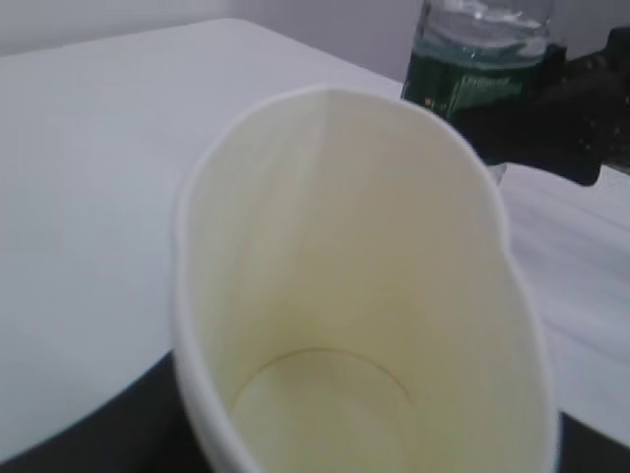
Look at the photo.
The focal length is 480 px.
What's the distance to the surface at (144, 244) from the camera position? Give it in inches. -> About 11 inches.
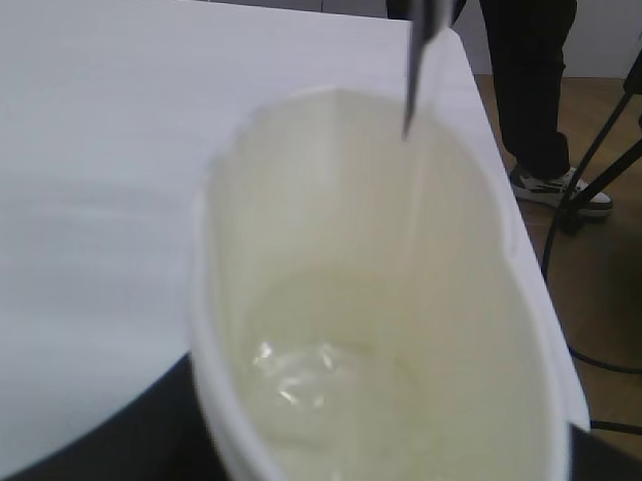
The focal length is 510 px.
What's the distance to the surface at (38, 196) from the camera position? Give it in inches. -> About 10 inches.
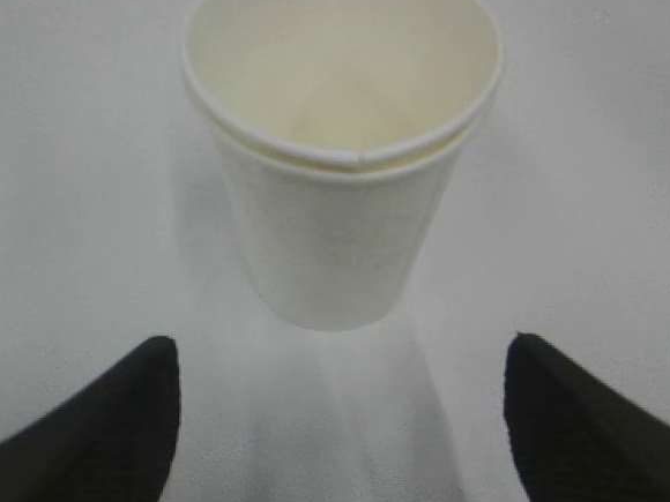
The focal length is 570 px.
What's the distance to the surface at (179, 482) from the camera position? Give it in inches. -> About 6 inches.
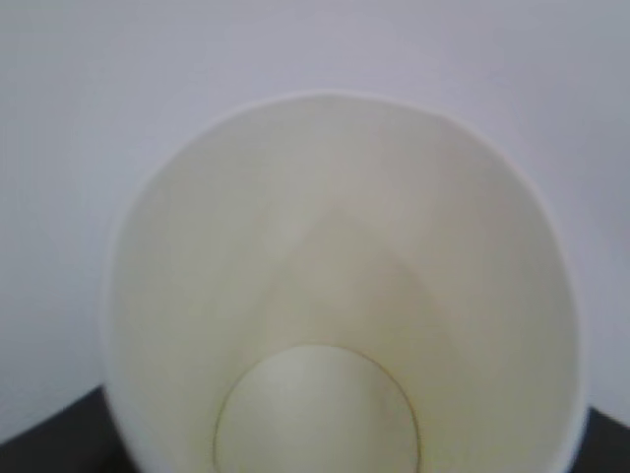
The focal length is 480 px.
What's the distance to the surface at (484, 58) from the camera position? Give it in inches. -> About 11 inches.
